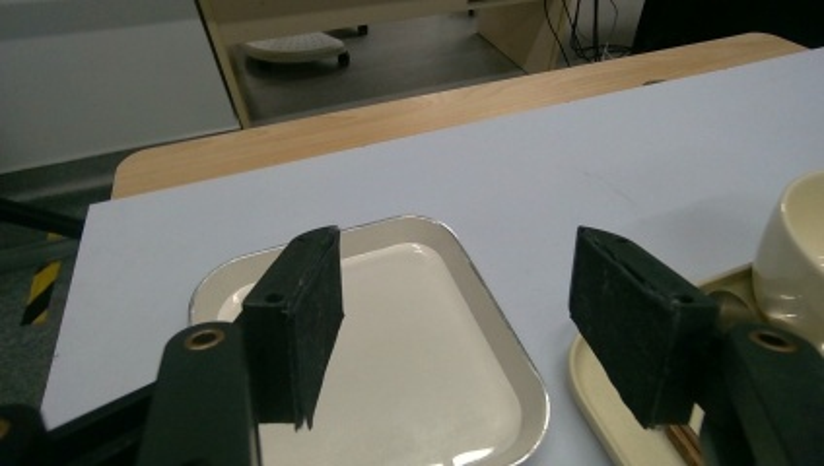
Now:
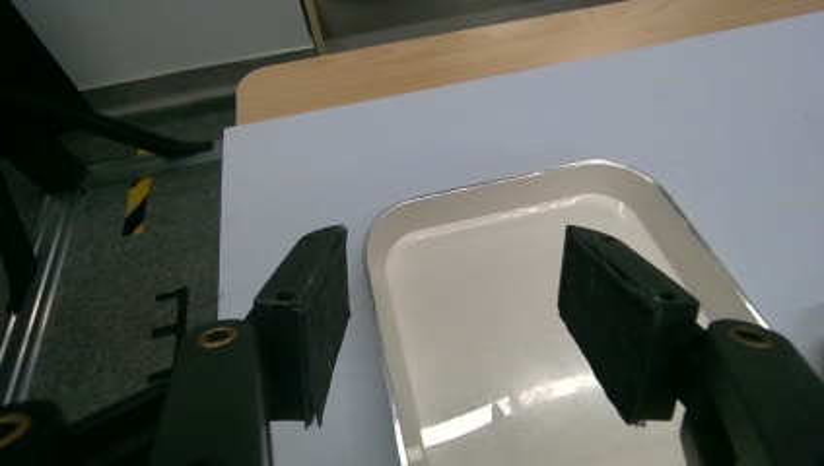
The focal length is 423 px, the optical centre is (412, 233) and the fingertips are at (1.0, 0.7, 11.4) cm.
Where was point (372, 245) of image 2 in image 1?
[200, 300]
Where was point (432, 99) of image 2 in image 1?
[286, 172]
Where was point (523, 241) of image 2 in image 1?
[356, 285]
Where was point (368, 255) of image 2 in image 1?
[194, 310]
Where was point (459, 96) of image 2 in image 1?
[310, 168]
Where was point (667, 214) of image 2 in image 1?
[457, 254]
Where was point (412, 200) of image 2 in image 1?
[244, 257]
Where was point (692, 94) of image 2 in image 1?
[500, 159]
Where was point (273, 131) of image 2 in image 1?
[137, 204]
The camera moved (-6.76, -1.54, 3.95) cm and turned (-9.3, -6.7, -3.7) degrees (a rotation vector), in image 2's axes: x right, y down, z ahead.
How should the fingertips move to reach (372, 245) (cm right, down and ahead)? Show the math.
Same point in image 1: (200, 300)
Lens distortion: small
Corrected for the turn = (200, 300) rotated by (9.3, 6.7, 3.7) degrees = (259, 218)
Parallax in x = 259 - 372 = -113 px
Pixels from centre = 259 - 412 = -153 px
Depth = (focal length * move right - pixels from centre * move ahead) / parallax = (423 * (-6.76) - (-153) * 3.95) / (-113) = (-2859.48 - (-604.35)) / (-113) = -2255.13 / (-113) = 20.0 cm
Right of the camera = (x - centre x) * depth / focal length = (372 - 412) * 20.0 / 423 = -1.9 cm
Down from the camera = (y - centre y) * depth / focal length = (245 - 233) * 20.0 / 423 = 0.6 cm
Offset = (right, down, depth) - fingertips = (-1.9, 0.6, 20.0) - (1.0, 0.7, 11.4) = (-2.9, -0.1, 8.6) cm
Would closing now pinch that exact spot? no
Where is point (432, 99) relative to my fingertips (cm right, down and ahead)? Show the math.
Same point in image 1: (286, 172)
Lens distortion: small
Corrected for the turn = (286, 172) rotated by (9.3, 6.7, 3.7) degrees = (341, 96)
Parallax in x = 341 - 432 = -91 px
Pixels from centre = 341 - 412 = -71 px
Depth = (focal length * move right - pixels from centre * move ahead) / parallax = (423 * (-6.76) - (-71) * 3.95) / (-91) = (-2859.48 - (-280.45)) / (-91) = -2579.03 / (-91) = 28.3 cm
Right of the camera = (x - centre x) * depth / focal length = (432 - 412) * 28.3 / 423 = 1.3 cm
Down from the camera = (y - centre y) * depth / focal length = (99 - 233) * 28.3 / 423 = -9.0 cm
Offset = (right, down, depth) - fingertips = (1.3, -9.0, 28.3) - (1.0, 0.7, 11.4) = (0.3, -9.7, 16.9) cm
Would closing now pinch that exact spot? no
